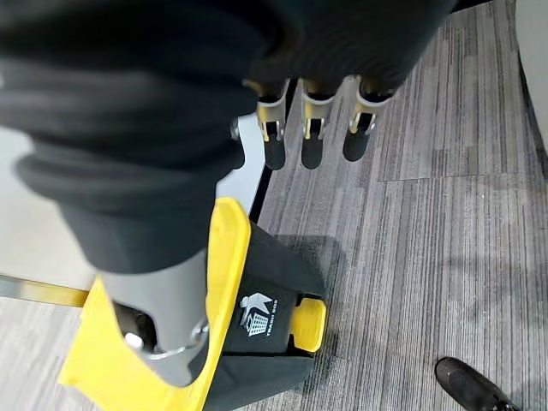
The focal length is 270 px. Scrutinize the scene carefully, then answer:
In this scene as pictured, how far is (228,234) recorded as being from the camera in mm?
386

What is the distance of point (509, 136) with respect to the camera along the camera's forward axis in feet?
2.068

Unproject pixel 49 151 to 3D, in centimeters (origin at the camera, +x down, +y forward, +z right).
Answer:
(-1.3, 5.2, -4.2)

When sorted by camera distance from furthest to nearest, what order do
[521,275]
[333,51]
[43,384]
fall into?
1. [43,384]
2. [521,275]
3. [333,51]

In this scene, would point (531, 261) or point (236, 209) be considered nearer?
point (236, 209)

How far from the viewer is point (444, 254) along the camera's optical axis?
0.606 m

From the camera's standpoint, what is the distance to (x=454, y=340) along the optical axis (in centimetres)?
54.0

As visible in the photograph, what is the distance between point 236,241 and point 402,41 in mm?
327

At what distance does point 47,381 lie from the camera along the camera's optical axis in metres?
1.131

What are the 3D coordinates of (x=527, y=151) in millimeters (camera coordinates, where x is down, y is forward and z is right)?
(-144, 600, 590)

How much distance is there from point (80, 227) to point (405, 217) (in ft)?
2.400

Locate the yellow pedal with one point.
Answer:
[310, 325]

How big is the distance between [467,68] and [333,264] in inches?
25.76

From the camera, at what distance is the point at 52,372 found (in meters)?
1.135

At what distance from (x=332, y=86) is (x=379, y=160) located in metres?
0.754

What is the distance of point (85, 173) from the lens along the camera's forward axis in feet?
0.178

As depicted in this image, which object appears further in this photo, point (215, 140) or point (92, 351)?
point (92, 351)

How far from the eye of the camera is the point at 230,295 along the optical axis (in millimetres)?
344
